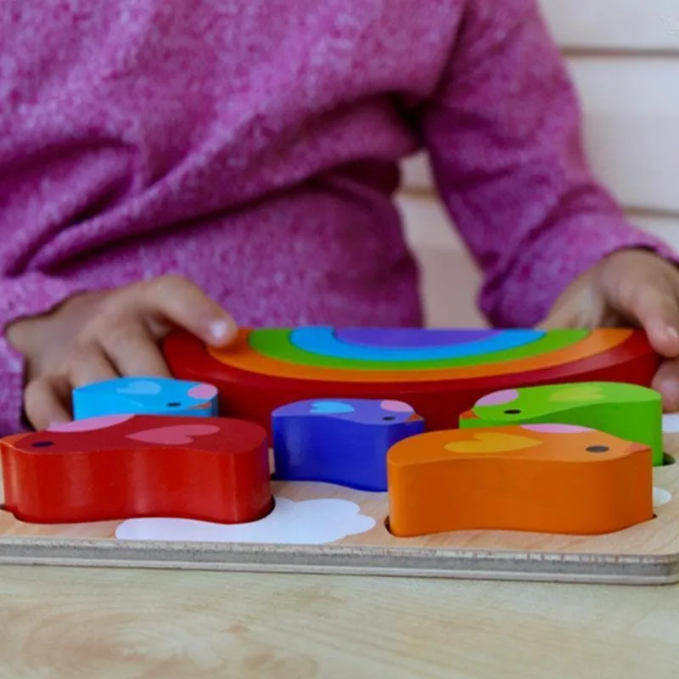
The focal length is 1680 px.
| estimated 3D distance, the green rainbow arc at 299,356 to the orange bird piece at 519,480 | 14.0cm |
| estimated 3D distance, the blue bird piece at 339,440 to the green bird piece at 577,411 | 7.3cm |
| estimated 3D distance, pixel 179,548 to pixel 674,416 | 19.2cm |
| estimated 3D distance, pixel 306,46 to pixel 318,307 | 11.1cm |
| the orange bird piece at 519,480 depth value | 46.8cm |
